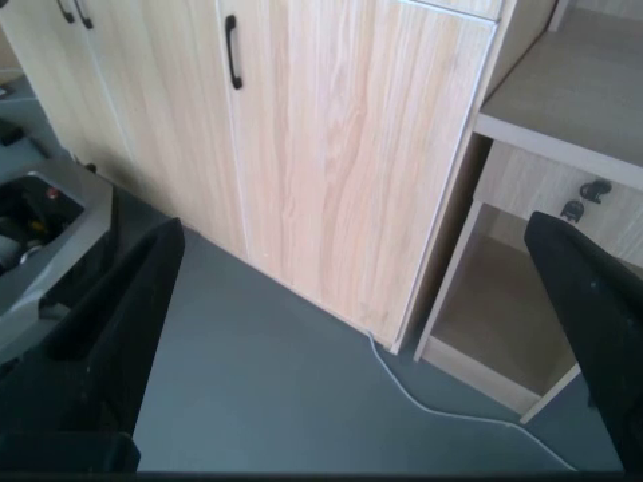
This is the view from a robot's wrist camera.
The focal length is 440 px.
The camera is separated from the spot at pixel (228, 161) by 37 inches.
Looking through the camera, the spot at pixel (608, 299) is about 4 inches away.
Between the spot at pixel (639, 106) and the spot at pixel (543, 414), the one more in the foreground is the spot at pixel (639, 106).
